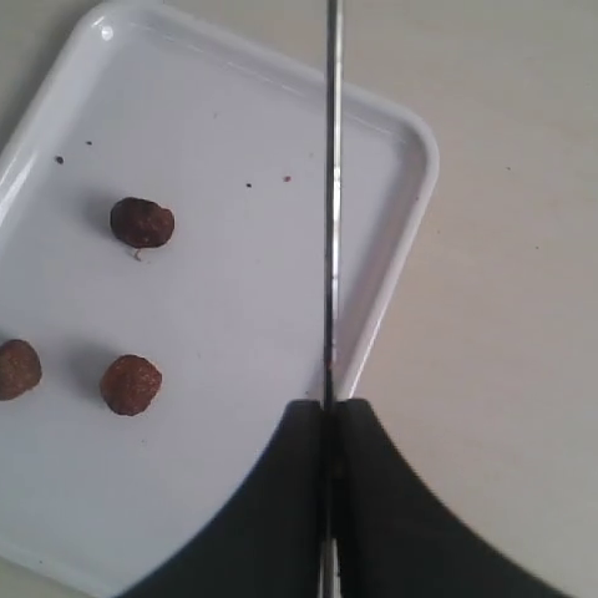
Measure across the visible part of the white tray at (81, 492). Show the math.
Actual size: about 26.1 cm
Edges: (25, 565), (250, 44)
Size in pixels = sqrt((250 - 25)^2 + (565 - 44)^2) = 568 px
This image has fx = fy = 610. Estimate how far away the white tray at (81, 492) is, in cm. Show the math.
Distance from the camera = focal length * actual size / size in pixels = 610 * 26.1 / 568 = 28.0 cm
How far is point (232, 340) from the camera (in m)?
0.288
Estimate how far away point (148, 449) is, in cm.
27.5
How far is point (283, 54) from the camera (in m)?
0.323
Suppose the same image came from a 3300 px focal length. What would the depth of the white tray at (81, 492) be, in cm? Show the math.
Distance from the camera = focal length * actual size / size in pixels = 3300 * 26.1 / 568 = 151.6 cm
